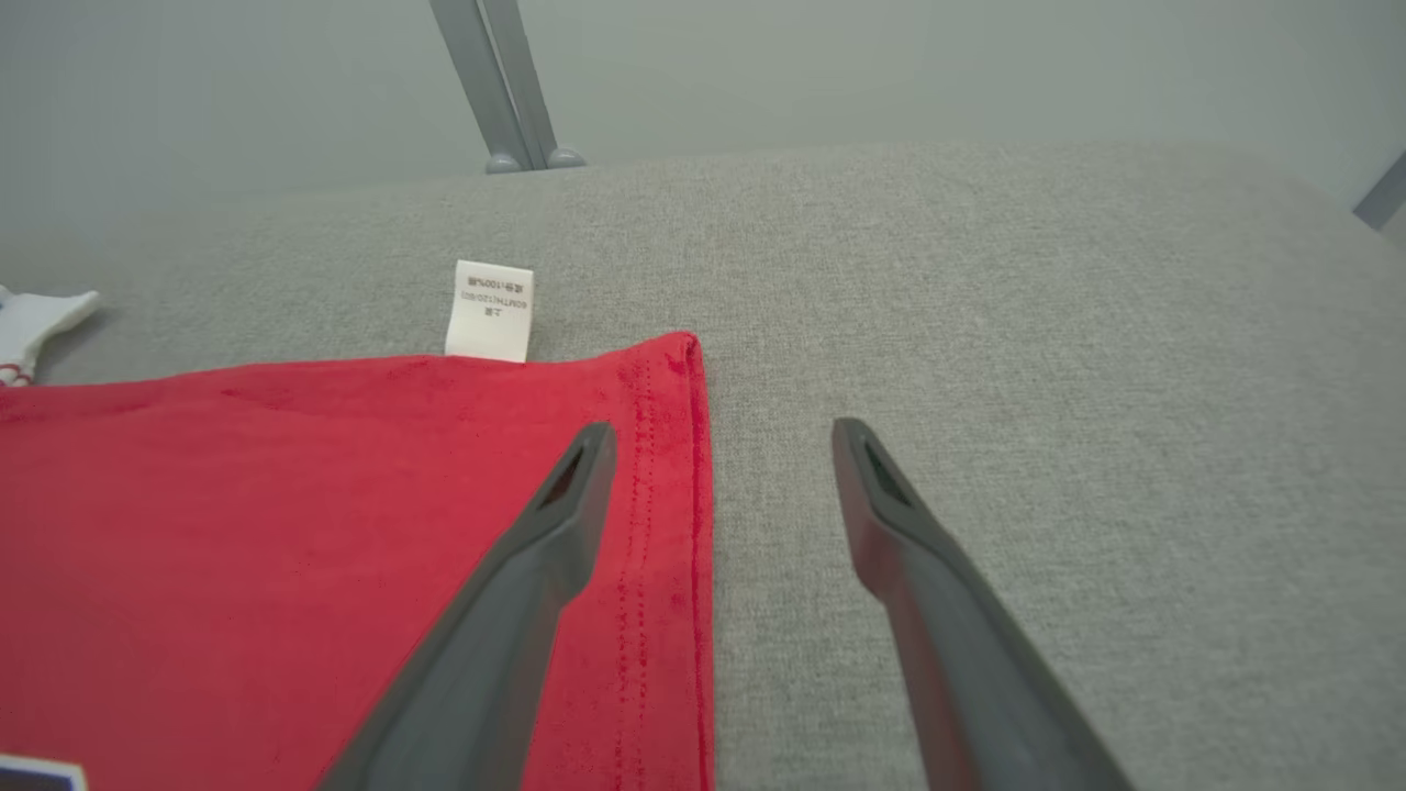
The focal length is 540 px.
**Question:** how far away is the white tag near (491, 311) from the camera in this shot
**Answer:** 7.2 in

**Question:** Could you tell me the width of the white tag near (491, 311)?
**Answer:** 1.0 in

